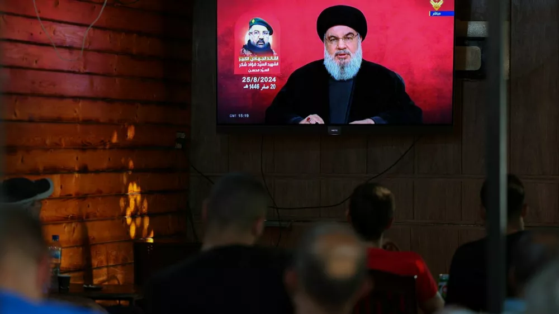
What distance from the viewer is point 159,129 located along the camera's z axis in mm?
10867

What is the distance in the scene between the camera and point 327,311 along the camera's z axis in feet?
11.1

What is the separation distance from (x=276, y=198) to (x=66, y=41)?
7.73ft

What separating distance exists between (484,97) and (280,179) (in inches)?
68.4

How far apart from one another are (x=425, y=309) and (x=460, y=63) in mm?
4943

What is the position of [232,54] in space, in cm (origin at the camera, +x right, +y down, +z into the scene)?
(-33, -72, 1062)

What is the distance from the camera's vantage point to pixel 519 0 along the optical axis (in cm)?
1005

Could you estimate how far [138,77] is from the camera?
34.4 ft

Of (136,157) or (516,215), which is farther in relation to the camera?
(136,157)

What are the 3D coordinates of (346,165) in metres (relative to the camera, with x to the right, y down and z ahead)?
(0.48, 0.06, 10.72)

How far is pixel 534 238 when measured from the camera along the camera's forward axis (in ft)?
13.9

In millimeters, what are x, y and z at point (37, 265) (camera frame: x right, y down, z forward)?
(-536, 241, 3359)

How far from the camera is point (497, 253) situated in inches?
128

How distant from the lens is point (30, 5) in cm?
878

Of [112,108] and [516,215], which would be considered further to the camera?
[112,108]

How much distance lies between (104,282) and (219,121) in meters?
1.51

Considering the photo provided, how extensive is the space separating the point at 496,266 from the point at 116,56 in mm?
7035

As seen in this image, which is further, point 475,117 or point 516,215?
point 475,117

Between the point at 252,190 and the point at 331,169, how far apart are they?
6227 millimetres

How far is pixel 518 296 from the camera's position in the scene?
173 inches

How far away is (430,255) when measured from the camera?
10.3 metres
